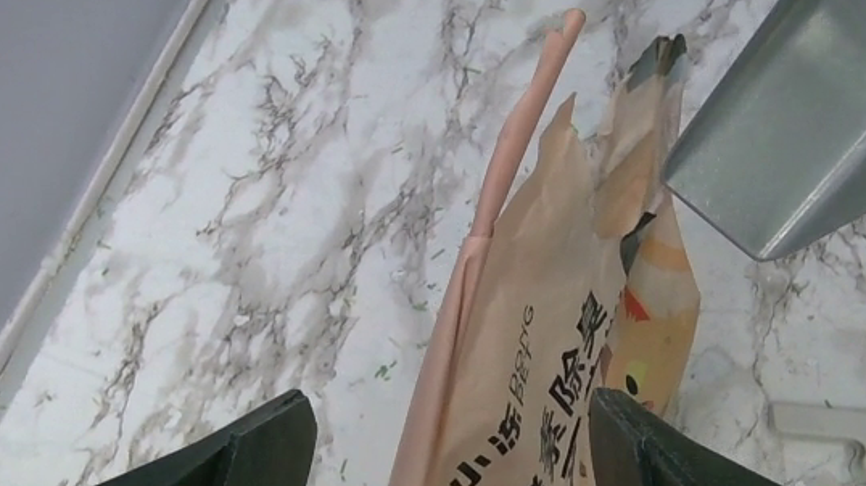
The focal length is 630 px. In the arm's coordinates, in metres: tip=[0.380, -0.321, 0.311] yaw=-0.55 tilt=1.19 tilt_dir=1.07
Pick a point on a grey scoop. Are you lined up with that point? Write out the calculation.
Grey scoop: at (837, 108)
Going straight down, the gripper lands at: (466, 424)
Offset right in the picture ≈ 0.120 m
Offset up in the picture ≈ 0.099 m
Picture right, in the arm's axes = (cos(yaw), sin(yaw)) = (cos(-0.55), sin(-0.55)) = (0.853, -0.523)
Picture up, in the arm's axes = (-sin(yaw), cos(yaw)) = (0.523, 0.853)
Move = offset right × picture right + offset up × picture up = 0.120 × (0.853, -0.523) + 0.099 × (0.523, 0.853) = (0.154, 0.022) m
Target = tip + move = (0.380, -0.321) + (0.154, 0.022) = (0.534, -0.299) m
Distance to move = √(0.154² + 0.022²) = 0.156 m
Lined up (within 0.02 m)? 0.156 ≥ 0.02, so no
